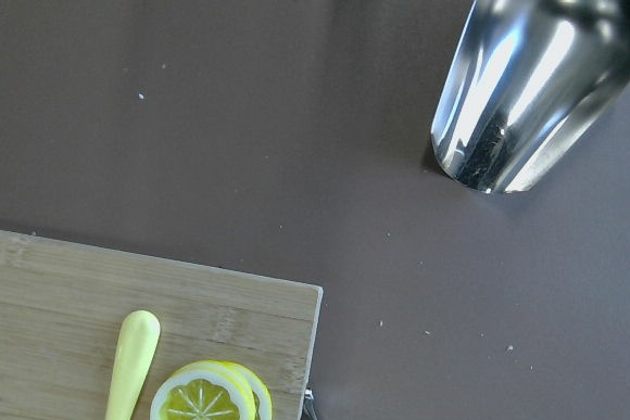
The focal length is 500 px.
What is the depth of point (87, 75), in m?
0.313
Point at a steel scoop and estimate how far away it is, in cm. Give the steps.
Pixel: (539, 65)
Edges: (454, 56), (605, 106)
Span in pixels = sqrt((605 - 454)^2 + (106 - 56)^2) = 159 px
Real span ≈ 8.7 cm
Depth = focal length * real span / span in pixels = 500 * 8.7 / 159 = 27.4 cm
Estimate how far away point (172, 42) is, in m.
0.311
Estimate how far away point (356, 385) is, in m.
0.313
